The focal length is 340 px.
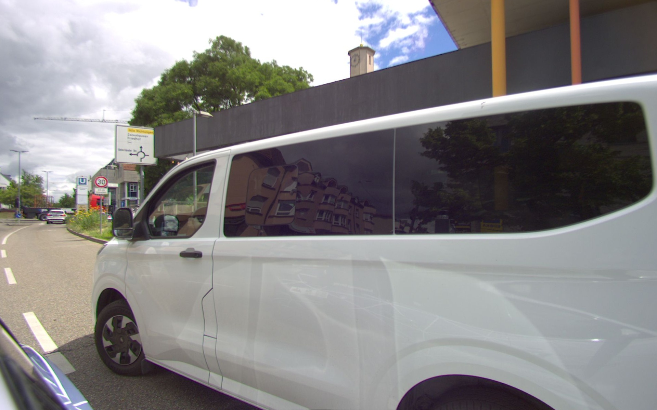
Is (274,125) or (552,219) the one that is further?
(274,125)

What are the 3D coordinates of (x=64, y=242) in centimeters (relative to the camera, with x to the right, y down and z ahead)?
(-1184, 174, 1562)

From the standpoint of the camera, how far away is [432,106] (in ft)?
5.29

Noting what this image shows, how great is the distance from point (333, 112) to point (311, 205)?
53cm

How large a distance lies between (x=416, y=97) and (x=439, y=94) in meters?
0.13

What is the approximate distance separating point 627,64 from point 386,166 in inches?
37.7

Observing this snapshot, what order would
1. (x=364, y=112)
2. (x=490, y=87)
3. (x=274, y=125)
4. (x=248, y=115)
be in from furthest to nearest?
1. (x=248, y=115)
2. (x=274, y=125)
3. (x=364, y=112)
4. (x=490, y=87)

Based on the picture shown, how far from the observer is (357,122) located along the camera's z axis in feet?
6.09

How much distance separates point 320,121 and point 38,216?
57.8 meters

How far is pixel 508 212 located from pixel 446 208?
232 mm

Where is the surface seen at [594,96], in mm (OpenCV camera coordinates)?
(982, -378, 1239)

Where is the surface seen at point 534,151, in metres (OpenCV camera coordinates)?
(0.82, -0.20, 1.32)

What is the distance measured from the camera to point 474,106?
1.46 metres

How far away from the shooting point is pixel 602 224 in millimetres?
1161

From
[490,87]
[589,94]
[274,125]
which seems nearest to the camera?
[589,94]

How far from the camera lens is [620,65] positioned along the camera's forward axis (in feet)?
4.06

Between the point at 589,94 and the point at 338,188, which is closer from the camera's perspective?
the point at 589,94

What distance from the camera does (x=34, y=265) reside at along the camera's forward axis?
30.9 ft

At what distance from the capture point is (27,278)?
24.8 ft

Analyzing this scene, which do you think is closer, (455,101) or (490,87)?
(455,101)

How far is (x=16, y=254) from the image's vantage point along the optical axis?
1195 centimetres

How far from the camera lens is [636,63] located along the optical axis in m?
1.21

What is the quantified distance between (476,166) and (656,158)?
0.59 m
